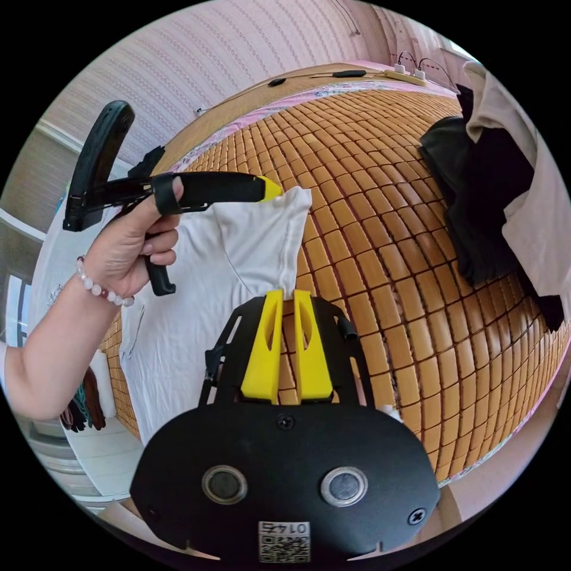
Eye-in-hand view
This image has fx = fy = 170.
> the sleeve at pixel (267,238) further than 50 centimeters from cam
no
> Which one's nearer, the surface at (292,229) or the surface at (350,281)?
The closer one is the surface at (350,281).
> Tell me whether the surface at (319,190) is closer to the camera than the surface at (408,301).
no
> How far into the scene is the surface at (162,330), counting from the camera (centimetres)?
The surface at (162,330) sits about 23.1 centimeters away.
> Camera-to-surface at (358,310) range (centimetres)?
It's roughly 13.8 centimeters from the lens.
